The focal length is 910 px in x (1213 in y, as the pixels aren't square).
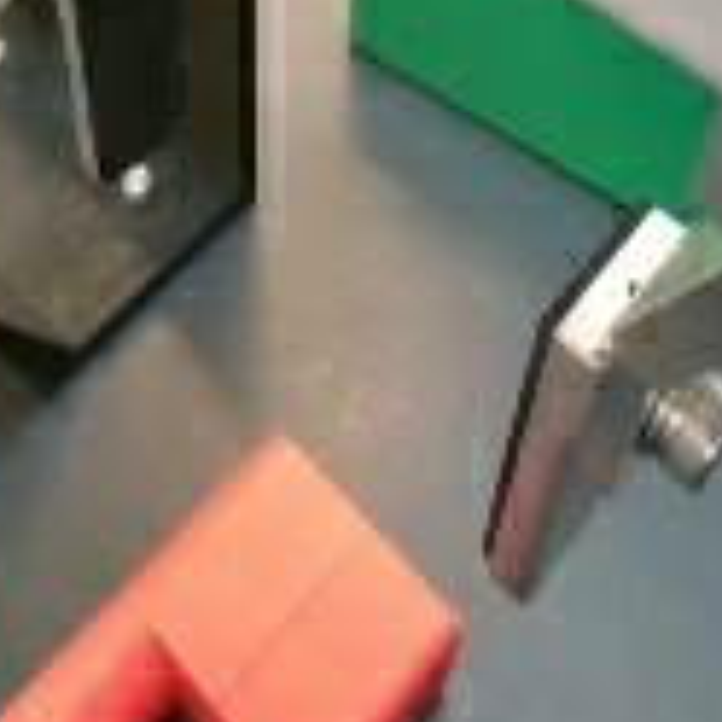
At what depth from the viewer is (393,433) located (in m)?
0.26

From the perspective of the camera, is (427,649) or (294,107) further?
(294,107)

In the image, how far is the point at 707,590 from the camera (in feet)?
0.79

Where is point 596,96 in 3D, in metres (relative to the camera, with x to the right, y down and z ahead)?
(0.073, -0.061, 0.299)

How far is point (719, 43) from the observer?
0.07m

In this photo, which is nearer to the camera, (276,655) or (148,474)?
(276,655)

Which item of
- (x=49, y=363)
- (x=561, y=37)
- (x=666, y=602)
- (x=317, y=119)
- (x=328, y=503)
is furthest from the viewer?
(x=317, y=119)

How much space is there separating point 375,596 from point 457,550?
0.04 m

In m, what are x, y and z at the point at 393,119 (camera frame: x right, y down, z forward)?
(0.010, -0.063, 0.328)

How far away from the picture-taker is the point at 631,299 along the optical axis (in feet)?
0.36

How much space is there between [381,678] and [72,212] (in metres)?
0.16

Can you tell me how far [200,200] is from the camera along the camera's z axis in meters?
0.29

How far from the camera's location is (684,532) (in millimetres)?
249

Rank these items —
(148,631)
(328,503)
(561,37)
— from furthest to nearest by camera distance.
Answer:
(561,37), (328,503), (148,631)

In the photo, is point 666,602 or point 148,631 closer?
point 148,631

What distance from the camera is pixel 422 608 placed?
20.3cm

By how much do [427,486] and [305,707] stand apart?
74mm

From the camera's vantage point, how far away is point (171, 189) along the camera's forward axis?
0.29 metres

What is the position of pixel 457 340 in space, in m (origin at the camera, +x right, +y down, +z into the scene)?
(0.028, -0.004, 0.277)

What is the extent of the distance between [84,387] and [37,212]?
0.05m

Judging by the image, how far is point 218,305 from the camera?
0.28 metres

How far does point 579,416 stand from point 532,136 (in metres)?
0.21

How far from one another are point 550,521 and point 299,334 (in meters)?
0.16
